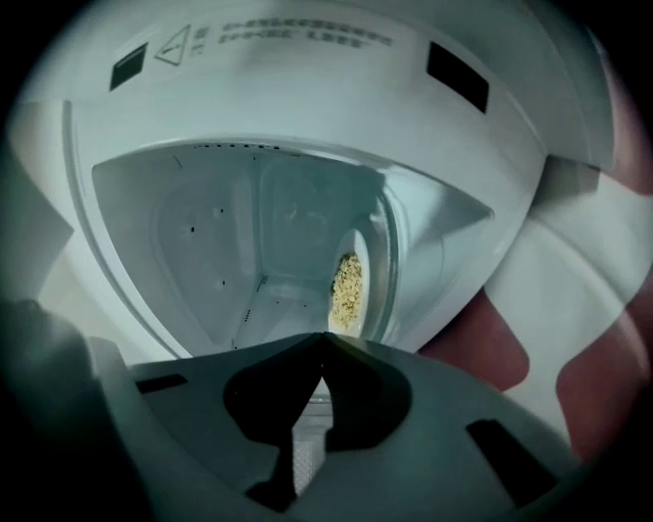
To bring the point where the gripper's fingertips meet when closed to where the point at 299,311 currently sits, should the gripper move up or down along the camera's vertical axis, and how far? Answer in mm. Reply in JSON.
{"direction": "down", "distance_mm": 68}

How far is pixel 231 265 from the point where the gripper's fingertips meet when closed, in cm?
21.8

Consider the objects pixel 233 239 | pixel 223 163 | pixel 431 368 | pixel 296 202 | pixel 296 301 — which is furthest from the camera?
pixel 296 301

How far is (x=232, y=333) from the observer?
22.5cm

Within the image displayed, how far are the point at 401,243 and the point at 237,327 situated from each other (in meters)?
0.295

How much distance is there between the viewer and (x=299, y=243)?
347 millimetres

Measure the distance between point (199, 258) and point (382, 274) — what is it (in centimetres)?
20.6

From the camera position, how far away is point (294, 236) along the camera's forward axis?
13.24 inches

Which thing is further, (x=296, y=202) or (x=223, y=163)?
(x=296, y=202)

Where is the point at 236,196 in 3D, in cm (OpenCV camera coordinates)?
(-14.7, -10.3, 22.1)

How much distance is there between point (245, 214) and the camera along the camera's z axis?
259 millimetres

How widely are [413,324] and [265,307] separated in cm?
30.8

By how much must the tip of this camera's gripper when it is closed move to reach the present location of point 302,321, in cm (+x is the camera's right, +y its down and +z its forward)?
(-4.6, 8.5, 21.7)

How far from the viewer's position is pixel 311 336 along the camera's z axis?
9.7cm

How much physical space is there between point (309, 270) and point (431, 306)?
1.069ft

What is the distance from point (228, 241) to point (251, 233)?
0.232ft

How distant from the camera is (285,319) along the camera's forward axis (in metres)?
0.318

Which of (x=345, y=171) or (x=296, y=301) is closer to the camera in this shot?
(x=345, y=171)

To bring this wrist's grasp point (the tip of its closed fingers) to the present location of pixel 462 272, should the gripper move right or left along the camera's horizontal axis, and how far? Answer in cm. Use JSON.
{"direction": "right", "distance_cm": 7.3}

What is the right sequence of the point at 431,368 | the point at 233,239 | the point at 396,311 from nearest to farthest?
1. the point at 431,368
2. the point at 396,311
3. the point at 233,239

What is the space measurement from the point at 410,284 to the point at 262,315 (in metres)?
0.303

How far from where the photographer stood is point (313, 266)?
380 millimetres

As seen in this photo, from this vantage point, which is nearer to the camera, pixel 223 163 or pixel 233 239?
pixel 223 163

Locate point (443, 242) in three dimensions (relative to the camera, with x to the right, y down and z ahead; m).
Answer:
(0.060, -0.009, 0.068)

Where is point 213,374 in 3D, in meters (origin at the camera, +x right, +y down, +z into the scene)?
(-0.043, 0.044, 0.042)

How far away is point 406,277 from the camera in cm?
9.5

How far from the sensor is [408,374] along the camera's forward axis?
5.0 centimetres
